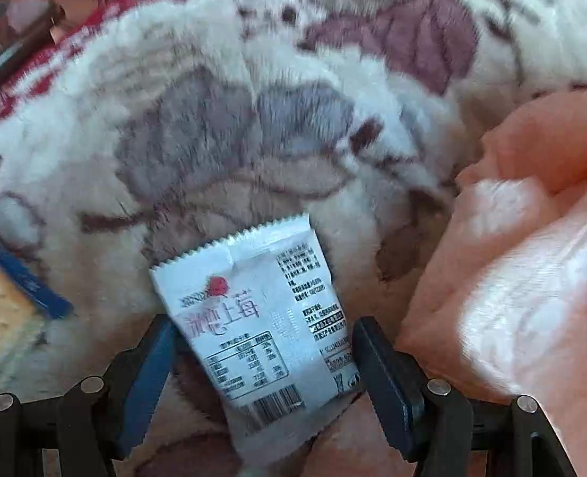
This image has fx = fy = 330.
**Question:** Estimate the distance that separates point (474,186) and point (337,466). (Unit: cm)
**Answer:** 12 centimetres

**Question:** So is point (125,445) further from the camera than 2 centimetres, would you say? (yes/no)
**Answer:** Yes

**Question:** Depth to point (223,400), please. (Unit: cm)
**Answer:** 11 centimetres

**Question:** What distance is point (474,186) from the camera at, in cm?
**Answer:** 12 centimetres

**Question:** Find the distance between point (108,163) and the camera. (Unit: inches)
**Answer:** 5 inches

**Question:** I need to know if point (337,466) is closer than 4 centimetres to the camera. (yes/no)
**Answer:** No

